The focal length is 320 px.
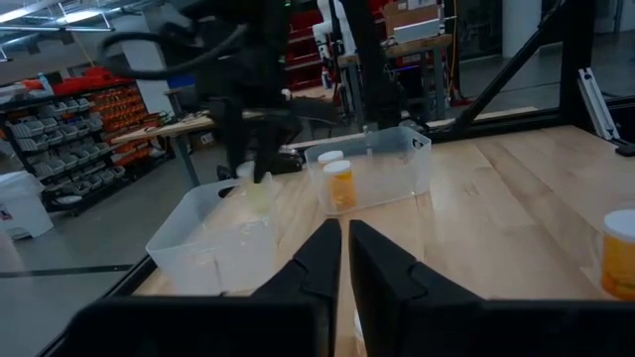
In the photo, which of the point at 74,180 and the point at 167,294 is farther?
the point at 74,180

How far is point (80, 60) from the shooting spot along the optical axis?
15.782ft

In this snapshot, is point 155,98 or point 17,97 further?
point 155,98

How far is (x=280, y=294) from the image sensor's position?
59mm

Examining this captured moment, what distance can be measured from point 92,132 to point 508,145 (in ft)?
14.155

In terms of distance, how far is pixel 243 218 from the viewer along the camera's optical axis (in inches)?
22.75

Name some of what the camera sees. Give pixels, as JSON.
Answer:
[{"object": "clear bin", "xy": [198, 238]}]

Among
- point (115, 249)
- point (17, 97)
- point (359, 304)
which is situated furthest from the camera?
point (17, 97)

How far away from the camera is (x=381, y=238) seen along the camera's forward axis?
0.087 metres

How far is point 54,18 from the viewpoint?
15.024ft

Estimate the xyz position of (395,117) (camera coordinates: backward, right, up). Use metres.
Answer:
(-0.721, 0.170, 0.143)

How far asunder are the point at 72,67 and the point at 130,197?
2.681 m

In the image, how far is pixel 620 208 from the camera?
394 millimetres

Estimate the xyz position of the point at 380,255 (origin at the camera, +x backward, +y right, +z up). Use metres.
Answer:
(-0.077, 0.015, -0.018)

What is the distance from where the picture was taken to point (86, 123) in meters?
3.610

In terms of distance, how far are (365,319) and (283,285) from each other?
0.033m

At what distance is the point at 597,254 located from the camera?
13.17 inches

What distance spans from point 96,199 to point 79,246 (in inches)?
41.13
